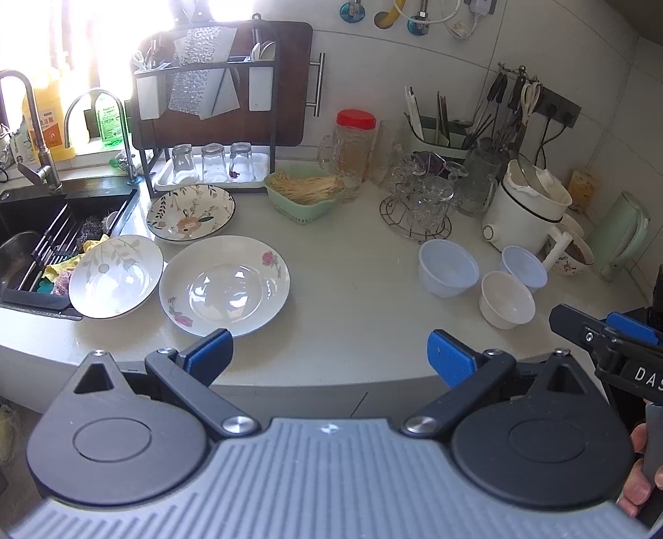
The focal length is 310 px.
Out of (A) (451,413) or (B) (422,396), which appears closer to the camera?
(A) (451,413)

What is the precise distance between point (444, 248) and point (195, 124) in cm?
59.4

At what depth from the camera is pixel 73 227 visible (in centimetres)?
62.5

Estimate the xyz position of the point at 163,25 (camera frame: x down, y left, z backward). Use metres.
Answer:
(-0.438, 0.312, -0.387)

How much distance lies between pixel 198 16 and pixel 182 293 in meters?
0.483

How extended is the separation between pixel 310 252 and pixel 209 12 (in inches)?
19.25

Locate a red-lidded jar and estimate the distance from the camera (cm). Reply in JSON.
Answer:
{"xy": [355, 144], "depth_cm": 64.9}

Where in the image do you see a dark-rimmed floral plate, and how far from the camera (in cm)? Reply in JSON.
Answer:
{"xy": [190, 212], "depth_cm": 59.0}

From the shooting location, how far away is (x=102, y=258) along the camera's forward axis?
45.7 cm

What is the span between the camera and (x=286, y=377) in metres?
0.389

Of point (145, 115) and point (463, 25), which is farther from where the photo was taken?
point (463, 25)

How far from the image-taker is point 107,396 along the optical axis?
58 millimetres

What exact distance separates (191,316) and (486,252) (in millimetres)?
604

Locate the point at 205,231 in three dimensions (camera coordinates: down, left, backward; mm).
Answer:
(-56, 239, -556)

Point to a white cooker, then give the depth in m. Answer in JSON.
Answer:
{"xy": [524, 207], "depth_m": 0.549}

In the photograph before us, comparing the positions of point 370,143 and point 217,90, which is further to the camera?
point 370,143

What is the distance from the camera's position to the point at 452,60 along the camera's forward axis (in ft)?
2.025

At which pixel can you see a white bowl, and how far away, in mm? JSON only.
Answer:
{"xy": [506, 299], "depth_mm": 528}

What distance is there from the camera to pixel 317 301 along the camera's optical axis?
0.487m

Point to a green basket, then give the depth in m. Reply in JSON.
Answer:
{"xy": [302, 192], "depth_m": 0.589}

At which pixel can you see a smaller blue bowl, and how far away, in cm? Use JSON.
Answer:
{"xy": [523, 268], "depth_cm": 59.3}

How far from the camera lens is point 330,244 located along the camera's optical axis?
0.584 m

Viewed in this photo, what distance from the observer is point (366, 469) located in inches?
1.83
